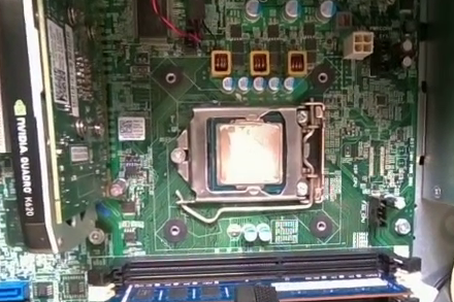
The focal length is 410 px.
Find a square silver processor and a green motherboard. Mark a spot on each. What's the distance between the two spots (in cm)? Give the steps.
Square silver processor: at (250, 144), depth ~ 19.9 cm
Green motherboard: at (273, 62), depth ~ 19.9 cm
Gap across the image ~ 4.2 cm
Depth gap = 19.9 - 19.9 = 0.0 cm
Total distance = sqrt(gap across the image**2 + depth gap**2) = sqrt(4.2**2 + 0.0**2) = 4.2 cm
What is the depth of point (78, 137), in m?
0.15
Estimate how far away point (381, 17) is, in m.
0.20
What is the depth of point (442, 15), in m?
0.20
